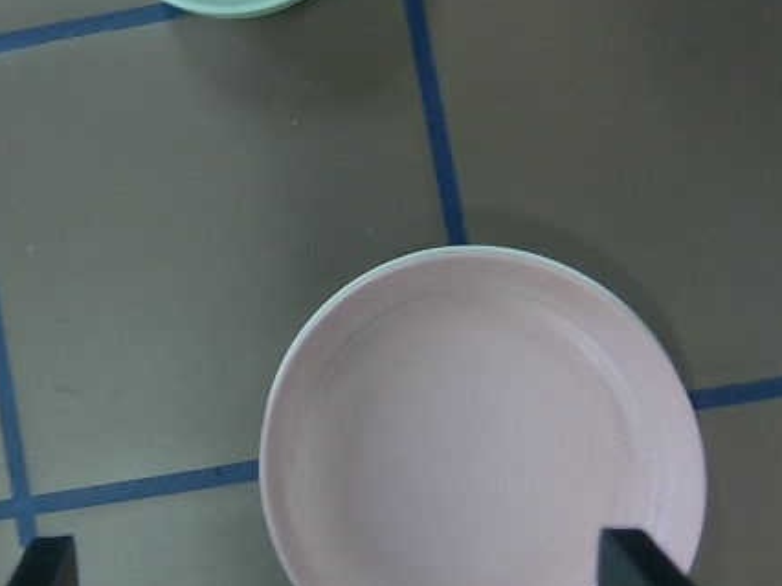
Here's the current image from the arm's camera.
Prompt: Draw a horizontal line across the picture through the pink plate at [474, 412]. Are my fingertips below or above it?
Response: below

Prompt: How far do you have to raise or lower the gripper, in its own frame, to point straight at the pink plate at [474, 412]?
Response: 53 millimeters down

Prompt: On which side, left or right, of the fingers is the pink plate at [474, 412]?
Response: right

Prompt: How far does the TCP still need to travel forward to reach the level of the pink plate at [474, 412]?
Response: 257 millimeters

